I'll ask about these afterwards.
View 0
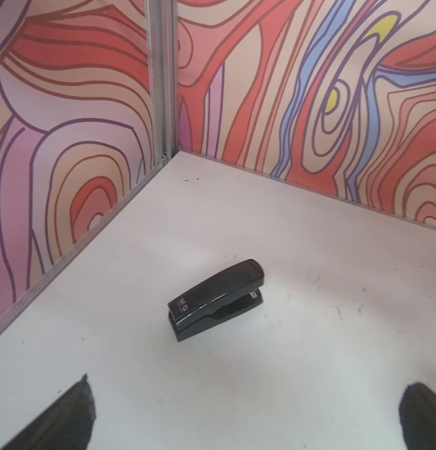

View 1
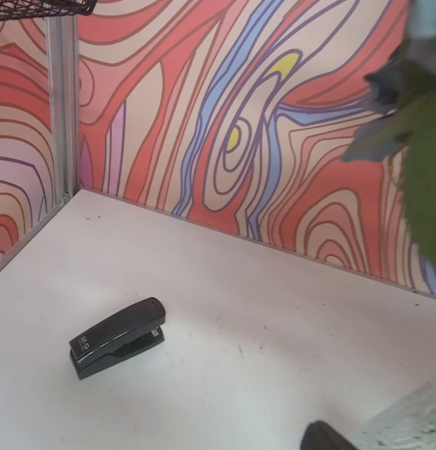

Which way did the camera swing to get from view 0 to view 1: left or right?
right
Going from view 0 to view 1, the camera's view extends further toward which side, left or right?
right
